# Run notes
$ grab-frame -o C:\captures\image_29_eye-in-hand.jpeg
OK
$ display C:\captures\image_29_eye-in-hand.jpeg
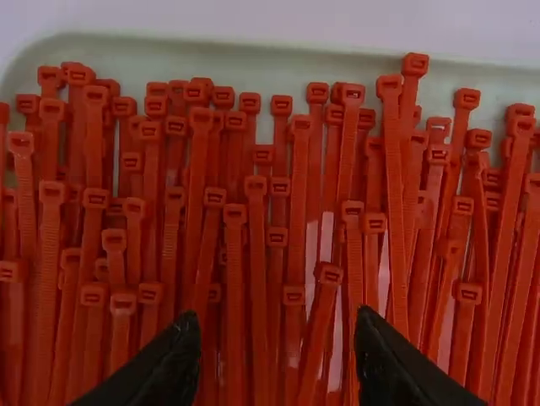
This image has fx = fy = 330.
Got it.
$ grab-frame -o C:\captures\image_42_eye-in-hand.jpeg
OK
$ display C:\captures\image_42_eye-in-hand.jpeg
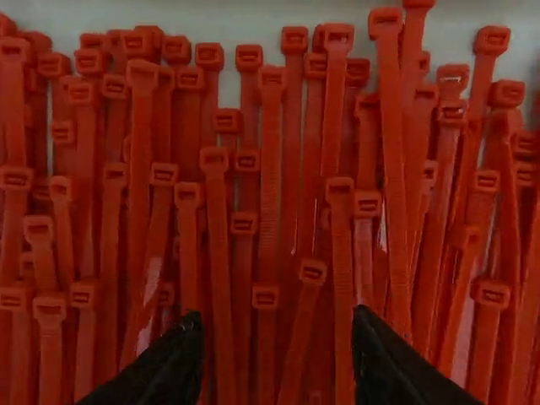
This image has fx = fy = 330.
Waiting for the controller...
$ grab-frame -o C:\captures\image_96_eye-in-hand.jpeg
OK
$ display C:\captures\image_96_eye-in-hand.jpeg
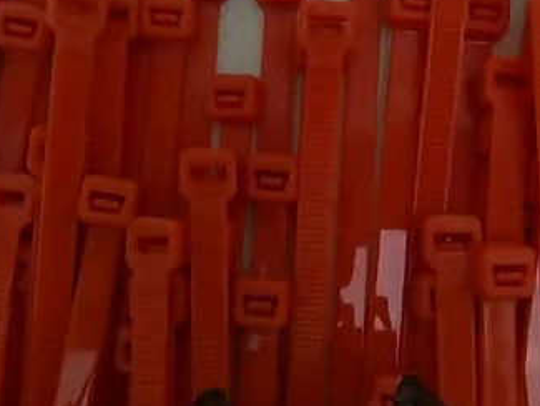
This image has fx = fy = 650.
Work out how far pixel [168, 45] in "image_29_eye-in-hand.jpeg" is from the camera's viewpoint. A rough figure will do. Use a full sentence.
Measured from the camera, pixel [168, 45] in "image_29_eye-in-hand.jpeg" is 6 in away.
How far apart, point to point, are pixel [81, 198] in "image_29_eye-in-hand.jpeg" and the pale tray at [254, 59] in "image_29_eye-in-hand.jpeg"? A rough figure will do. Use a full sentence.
The pale tray at [254, 59] in "image_29_eye-in-hand.jpeg" lies at a distance from pixel [81, 198] in "image_29_eye-in-hand.jpeg" of about 4 in.
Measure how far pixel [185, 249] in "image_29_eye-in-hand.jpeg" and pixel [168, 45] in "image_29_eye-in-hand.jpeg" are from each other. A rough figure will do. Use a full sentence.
In the real scene, pixel [185, 249] in "image_29_eye-in-hand.jpeg" and pixel [168, 45] in "image_29_eye-in-hand.jpeg" are separated by 3 in, point to point.
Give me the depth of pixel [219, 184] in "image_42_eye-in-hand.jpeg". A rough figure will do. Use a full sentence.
The distance from the camera to pixel [219, 184] in "image_42_eye-in-hand.jpeg" comes out to 4 in.
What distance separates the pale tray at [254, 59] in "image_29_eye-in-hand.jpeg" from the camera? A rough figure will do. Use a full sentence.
From where the picture was taken, the pale tray at [254, 59] in "image_29_eye-in-hand.jpeg" is about 6 in away.
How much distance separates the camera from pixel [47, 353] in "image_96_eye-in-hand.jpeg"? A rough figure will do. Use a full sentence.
Pixel [47, 353] in "image_96_eye-in-hand.jpeg" appears at a camera distance of 4 in.
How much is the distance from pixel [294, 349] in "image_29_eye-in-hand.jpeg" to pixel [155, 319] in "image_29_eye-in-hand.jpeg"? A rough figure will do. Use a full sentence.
Pixel [294, 349] in "image_29_eye-in-hand.jpeg" and pixel [155, 319] in "image_29_eye-in-hand.jpeg" sit about 2 in from each other.
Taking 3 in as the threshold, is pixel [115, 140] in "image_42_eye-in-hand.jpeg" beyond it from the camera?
Yes.
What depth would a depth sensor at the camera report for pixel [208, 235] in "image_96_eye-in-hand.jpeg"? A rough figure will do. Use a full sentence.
From the lens, pixel [208, 235] in "image_96_eye-in-hand.jpeg" is about 4 in away.
